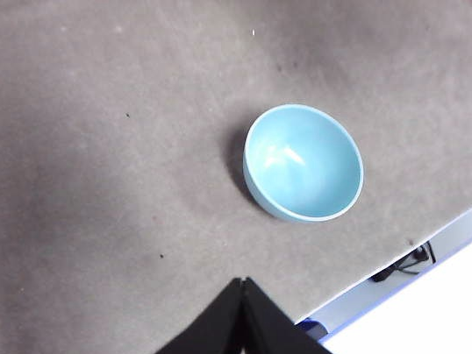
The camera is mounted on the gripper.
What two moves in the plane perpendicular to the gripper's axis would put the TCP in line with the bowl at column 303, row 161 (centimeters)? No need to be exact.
The alignment correction needed for the bowl at column 303, row 161 in gripper coordinates is 7 centimeters right and 3 centimeters down.
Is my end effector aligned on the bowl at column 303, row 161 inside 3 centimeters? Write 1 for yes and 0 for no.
0
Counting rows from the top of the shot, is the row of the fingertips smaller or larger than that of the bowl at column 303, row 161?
The row number is larger for the fingertips.
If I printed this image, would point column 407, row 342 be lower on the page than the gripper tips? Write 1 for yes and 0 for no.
1.
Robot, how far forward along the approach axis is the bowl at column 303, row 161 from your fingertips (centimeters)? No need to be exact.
The forward distance from the fingertips along the approach axis to the bowl at column 303, row 161 is 31 centimeters.
